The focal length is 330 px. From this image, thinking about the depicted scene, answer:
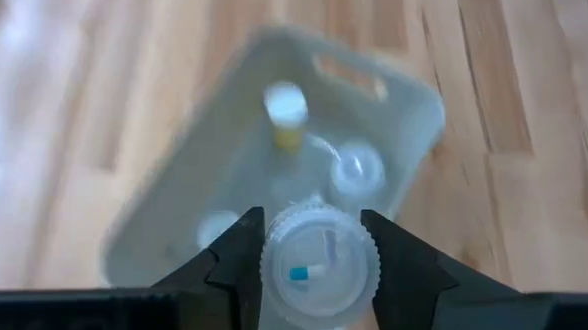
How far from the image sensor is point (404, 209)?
0.850 ft

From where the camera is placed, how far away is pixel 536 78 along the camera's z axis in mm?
301

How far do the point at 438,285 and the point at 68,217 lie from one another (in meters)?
0.288

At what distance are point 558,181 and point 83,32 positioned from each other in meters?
0.455

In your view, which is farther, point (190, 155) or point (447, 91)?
point (447, 91)

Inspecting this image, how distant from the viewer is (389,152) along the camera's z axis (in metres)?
0.267

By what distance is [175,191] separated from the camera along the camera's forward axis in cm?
21.0

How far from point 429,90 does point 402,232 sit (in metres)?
0.143

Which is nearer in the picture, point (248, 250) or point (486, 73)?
point (248, 250)

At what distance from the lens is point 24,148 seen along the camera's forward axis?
27.6cm

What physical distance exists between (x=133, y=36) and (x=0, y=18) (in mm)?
142

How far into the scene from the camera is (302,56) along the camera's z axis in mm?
234

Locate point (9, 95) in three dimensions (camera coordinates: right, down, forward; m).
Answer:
(-0.264, -0.065, 0.294)

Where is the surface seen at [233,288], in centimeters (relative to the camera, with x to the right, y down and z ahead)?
(-1.2, 2.5, 6.5)

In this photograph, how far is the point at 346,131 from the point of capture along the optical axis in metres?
0.279

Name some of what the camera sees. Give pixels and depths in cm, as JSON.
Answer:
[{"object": "pill bottle", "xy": [318, 268], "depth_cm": 8.2}, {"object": "basket", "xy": [411, 138], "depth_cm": 22.5}]

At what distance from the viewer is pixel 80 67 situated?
1.005ft

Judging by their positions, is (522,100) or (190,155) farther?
(522,100)
